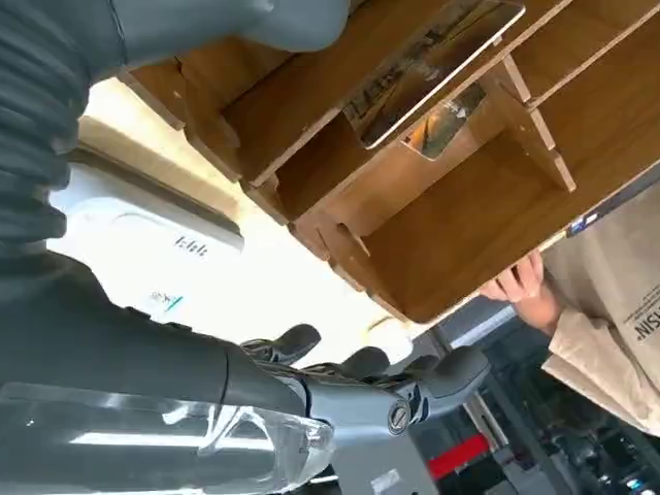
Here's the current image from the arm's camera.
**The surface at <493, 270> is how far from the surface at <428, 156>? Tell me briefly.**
approx 2.5 inches

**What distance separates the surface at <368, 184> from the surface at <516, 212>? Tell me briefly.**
About 2.8 inches apart.

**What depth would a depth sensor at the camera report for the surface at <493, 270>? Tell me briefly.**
It's roughly 7.8 inches from the lens.

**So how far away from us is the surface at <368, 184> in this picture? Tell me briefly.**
About 8.7 inches from the camera.

